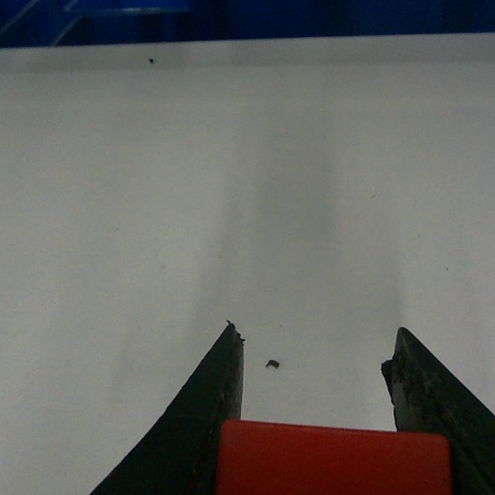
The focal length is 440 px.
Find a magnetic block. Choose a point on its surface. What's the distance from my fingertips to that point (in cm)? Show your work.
Where the fingertips would meet: pixel (315, 341), depth ≈ 10.1 cm
Magnetic block: pixel (333, 458), depth ≈ 6.2 cm
Ahead = object depth - fingertip depth = 6.2 - 10.1 = -3.9 cm
Right of the fingertips ≈ -0.1 cm
Down from the fingertips ≈ 0.8 cm
Distance = sqrt(ahead^2 + right^2 + down^2) = sqrt((-3.9)^2 + (-0.1)^2 + 0.8^2) = 4.0 cm
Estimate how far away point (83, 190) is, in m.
0.296
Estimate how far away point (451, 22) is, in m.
0.582
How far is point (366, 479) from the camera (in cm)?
6.1
